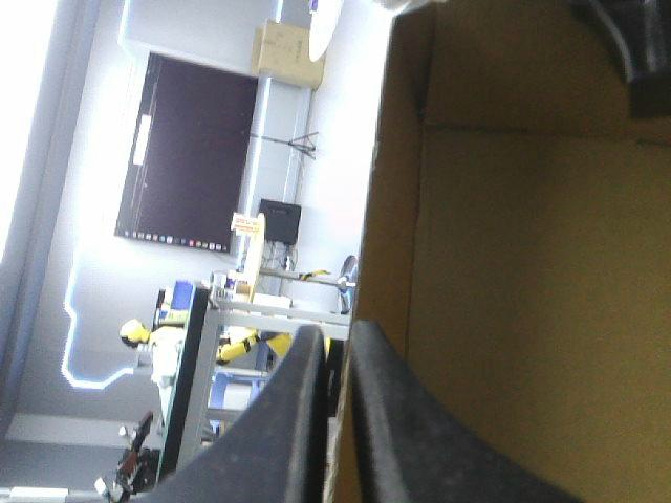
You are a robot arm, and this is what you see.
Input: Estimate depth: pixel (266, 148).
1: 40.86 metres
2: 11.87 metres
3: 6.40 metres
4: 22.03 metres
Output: 3
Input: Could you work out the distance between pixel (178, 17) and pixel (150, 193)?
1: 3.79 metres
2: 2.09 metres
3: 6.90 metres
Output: 2
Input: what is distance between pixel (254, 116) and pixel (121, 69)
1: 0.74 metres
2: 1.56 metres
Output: 2
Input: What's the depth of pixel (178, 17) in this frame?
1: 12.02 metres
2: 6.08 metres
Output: 2
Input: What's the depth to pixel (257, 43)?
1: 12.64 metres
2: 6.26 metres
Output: 2
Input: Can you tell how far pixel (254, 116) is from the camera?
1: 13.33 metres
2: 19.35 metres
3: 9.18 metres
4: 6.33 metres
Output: 4
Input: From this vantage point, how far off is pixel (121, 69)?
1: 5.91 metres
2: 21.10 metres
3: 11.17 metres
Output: 1
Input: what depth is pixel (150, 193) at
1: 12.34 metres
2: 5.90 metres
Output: 2
